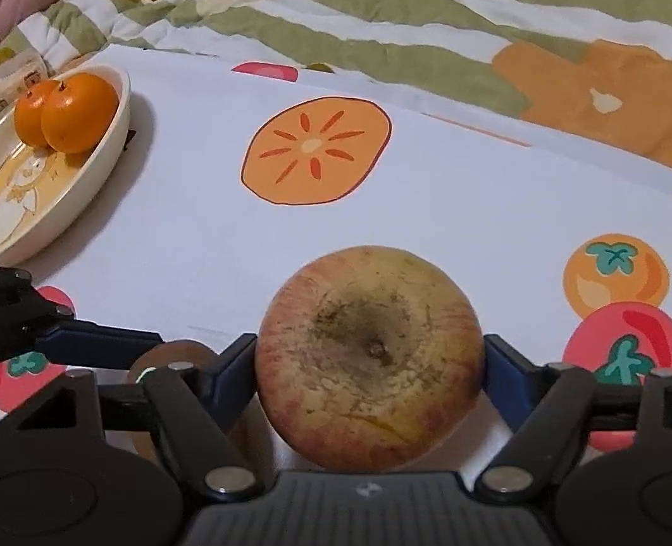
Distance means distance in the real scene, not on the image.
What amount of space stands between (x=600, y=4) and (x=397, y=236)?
1.776ft

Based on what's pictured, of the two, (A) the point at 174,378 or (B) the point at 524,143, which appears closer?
(A) the point at 174,378

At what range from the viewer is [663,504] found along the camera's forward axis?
1.71 inches

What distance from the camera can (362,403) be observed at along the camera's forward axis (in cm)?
11.3

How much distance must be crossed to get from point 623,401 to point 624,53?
56.3 centimetres

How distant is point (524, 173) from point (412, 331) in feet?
0.433

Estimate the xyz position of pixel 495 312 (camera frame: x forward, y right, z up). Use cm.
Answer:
(18.3, 6.4, -1.6)

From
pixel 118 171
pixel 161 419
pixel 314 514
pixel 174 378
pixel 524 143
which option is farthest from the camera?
pixel 118 171

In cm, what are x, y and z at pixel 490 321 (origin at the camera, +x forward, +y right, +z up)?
(18.1, 6.1, -2.0)

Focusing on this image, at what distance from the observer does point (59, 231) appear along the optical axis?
0.843ft

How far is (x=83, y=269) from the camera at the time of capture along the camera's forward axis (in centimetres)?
25.3

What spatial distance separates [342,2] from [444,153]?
0.577 metres

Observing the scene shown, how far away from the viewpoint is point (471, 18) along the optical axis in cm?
56.4

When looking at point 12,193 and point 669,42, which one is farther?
point 669,42

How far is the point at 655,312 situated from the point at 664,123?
1.174 ft

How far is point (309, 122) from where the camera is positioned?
26.6cm

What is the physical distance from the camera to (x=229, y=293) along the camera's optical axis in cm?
21.9

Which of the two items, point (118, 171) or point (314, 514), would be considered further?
point (118, 171)

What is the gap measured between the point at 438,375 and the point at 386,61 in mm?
549

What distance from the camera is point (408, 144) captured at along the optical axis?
23.9 cm

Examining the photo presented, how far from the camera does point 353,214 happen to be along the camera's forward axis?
0.224 metres

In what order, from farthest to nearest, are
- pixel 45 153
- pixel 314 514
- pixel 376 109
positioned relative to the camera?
pixel 45 153, pixel 376 109, pixel 314 514

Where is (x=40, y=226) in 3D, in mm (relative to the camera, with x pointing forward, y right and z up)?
(238, -175, 23)
